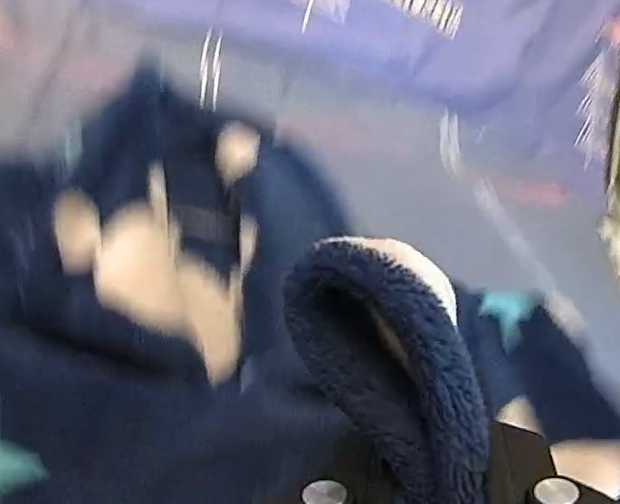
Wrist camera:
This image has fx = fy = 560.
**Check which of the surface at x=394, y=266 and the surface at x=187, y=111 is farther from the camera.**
The surface at x=187, y=111.

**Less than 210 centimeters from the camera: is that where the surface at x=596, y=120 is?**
Yes.

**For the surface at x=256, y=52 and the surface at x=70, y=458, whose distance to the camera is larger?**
The surface at x=256, y=52.

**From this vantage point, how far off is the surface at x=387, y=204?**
~48.9 centimeters.

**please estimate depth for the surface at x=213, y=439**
~20.6 centimeters.

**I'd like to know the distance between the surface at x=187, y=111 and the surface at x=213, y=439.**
~17.6 centimeters.

